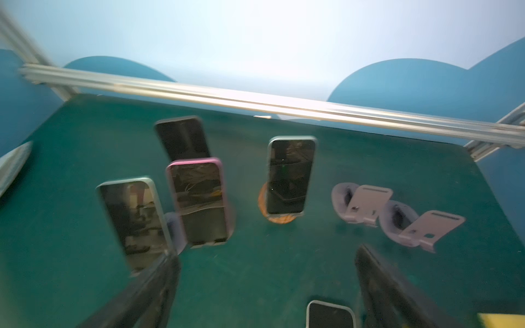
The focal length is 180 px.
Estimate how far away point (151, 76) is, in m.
0.49
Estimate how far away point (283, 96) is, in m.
0.45
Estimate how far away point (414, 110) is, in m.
0.44
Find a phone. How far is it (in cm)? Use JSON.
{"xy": [181, 132], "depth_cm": 30.2}
